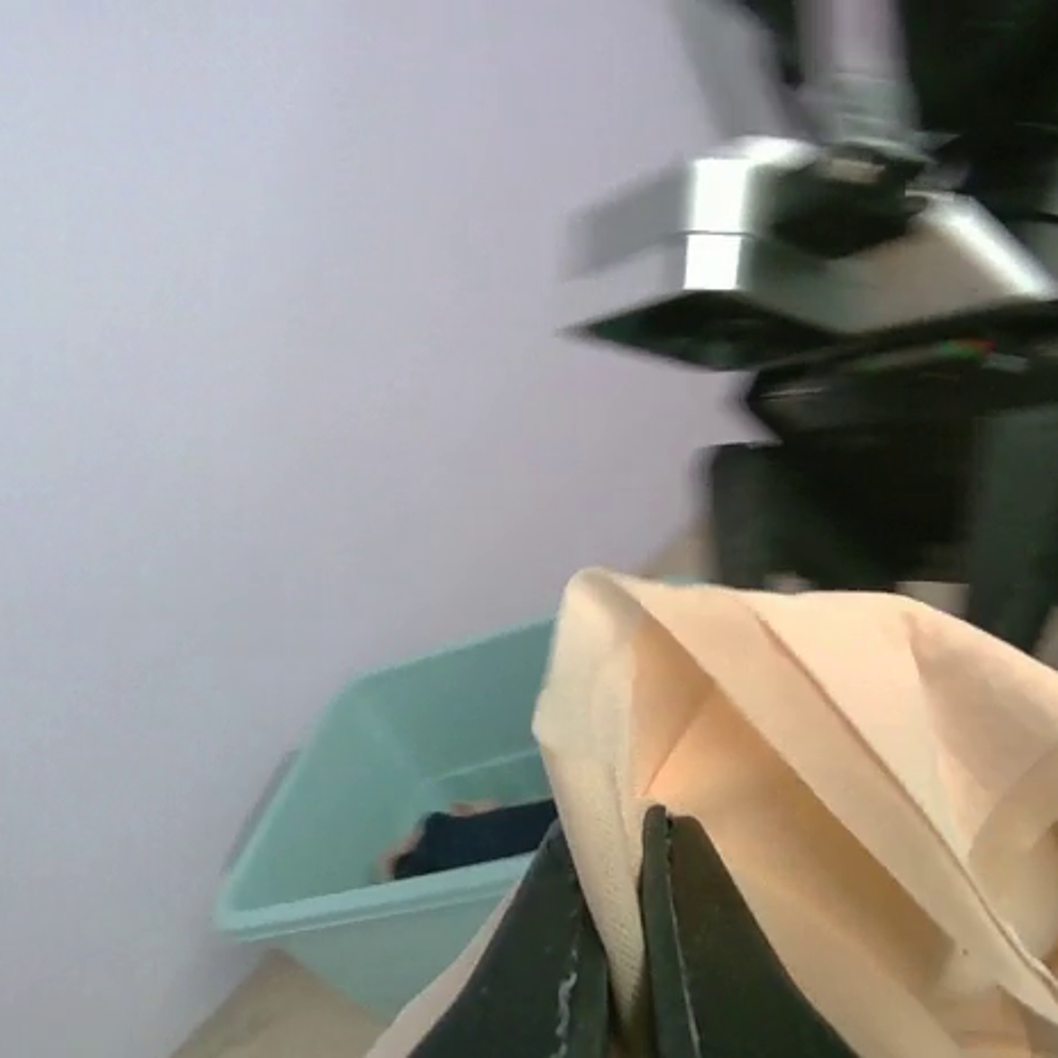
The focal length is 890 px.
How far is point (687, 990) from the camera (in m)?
0.060
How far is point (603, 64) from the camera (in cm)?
78.7
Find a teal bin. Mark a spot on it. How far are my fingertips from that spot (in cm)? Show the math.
Where the fingertips would meet: at (628, 865), depth ≈ 9.5 cm
Teal bin: at (427, 735), depth ≈ 65.8 cm
Ahead = object depth − fingertip depth = 65.8 − 9.5 = 56.3 cm
Right of the fingertips ≈ -14.1 cm
Down from the fingertips ≈ 10.3 cm
Total distance = √(ahead² + right² + down²) = √(56.3² + (-14.1)² + 10.3²) = 58.9 cm
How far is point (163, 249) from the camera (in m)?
0.562
